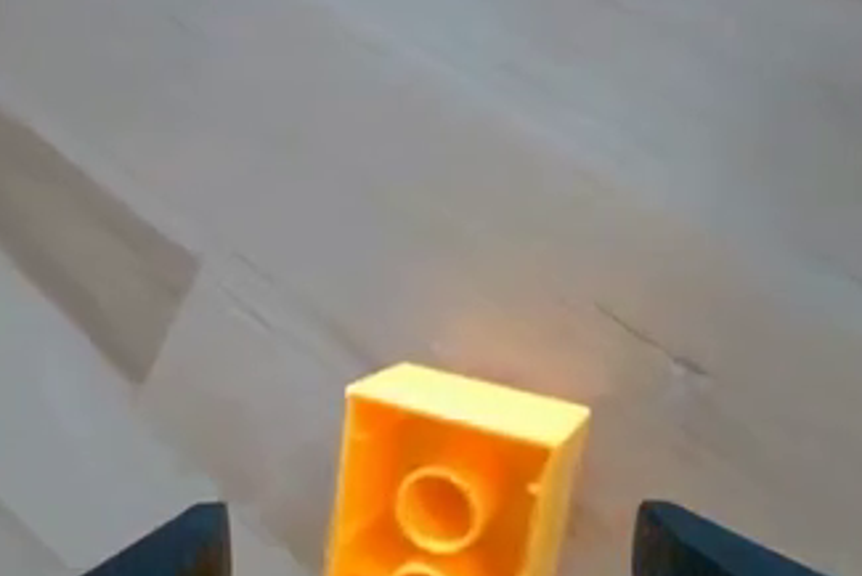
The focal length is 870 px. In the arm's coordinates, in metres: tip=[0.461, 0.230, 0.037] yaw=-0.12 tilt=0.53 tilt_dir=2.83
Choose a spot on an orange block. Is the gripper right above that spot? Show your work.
Orange block: at (460, 452)
Spot straight below the gripper: (490, 497)
Offset right in the picture ≈ -0.005 m
Offset up in the picture ≈ 0.005 m
Picture right, in the arm's axes = (cos(yaw), sin(yaw)) = (cos(-0.12), sin(-0.12)) = (0.993, -0.120)
Picture up, in the arm's axes = (-sin(yaw), cos(yaw)) = (0.120, 0.993)
Move = offset right × picture right + offset up × picture up = -0.005 × (0.993, -0.120) + 0.005 × (0.120, 0.993) = (-0.004, 0.006) m
Target = tip + move = (0.461, 0.230) + (-0.004, 0.006) = (0.457, 0.236) m
Length of the move = √((-0.004)² + 0.006²) = 0.007 m
Lined up (within 0.02 m)? 0.007 < 0.02, so yes
